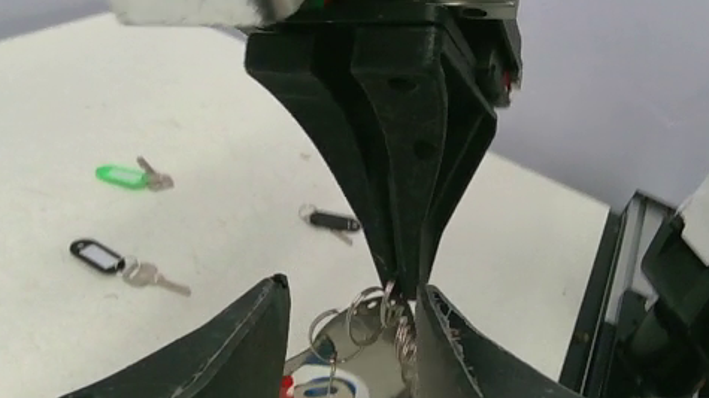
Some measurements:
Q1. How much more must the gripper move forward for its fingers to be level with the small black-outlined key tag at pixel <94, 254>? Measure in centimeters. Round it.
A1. In the gripper's forward direction, the gap from the tips to the small black-outlined key tag at pixel <94, 254> measures 19 centimeters.

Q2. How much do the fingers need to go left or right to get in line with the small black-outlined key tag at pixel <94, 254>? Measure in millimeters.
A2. The side-to-side move that centers the gripper on the small black-outlined key tag at pixel <94, 254> is 212 millimeters to the left.

